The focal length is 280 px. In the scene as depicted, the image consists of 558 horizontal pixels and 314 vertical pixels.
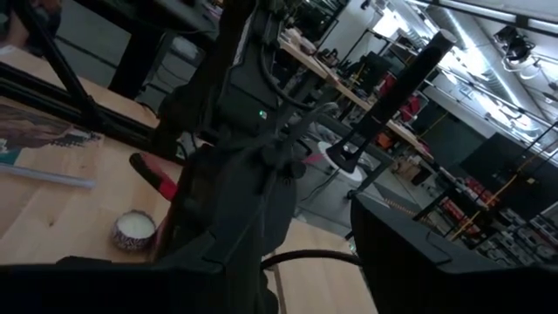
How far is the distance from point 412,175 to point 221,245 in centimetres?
606.9

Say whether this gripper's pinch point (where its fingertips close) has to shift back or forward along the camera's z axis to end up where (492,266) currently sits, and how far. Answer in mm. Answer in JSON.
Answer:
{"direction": "back", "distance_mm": 54}

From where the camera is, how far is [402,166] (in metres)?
5.573

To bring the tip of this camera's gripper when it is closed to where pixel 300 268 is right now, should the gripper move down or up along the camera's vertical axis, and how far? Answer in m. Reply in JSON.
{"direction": "down", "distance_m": 0.148}

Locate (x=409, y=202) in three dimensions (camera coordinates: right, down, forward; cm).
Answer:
(201.0, 70.1, 444.8)

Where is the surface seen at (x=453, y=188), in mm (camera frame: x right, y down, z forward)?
(1560, 277, 2552)

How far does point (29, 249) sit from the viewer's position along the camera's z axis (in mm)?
361

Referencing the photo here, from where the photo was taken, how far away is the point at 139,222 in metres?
0.450

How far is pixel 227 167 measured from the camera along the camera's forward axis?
0.182 m

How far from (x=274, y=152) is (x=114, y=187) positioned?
0.440 m

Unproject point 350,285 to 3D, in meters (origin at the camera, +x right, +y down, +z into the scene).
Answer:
(0.114, 0.213, 0.471)

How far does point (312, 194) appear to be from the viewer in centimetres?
286.4

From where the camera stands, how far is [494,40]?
4233 mm

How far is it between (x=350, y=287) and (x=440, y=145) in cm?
521.7

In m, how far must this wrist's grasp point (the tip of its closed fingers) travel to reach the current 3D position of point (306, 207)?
2.516

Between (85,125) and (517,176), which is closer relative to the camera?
(85,125)

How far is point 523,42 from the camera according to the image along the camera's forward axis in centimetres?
400.5

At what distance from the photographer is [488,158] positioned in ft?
7.763

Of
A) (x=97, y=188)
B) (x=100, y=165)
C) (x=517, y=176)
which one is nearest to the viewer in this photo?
(x=97, y=188)

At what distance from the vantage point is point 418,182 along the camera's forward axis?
5.559 metres

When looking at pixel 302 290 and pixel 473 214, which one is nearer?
pixel 302 290

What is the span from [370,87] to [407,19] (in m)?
2.374

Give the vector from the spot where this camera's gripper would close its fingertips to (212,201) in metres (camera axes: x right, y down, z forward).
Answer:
(-0.055, 0.009, 0.072)

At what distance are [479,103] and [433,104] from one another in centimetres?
71.7

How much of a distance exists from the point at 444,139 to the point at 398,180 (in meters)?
1.049

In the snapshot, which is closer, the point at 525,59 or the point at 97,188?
the point at 97,188

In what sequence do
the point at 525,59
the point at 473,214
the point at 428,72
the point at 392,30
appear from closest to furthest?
the point at 428,72, the point at 473,214, the point at 525,59, the point at 392,30
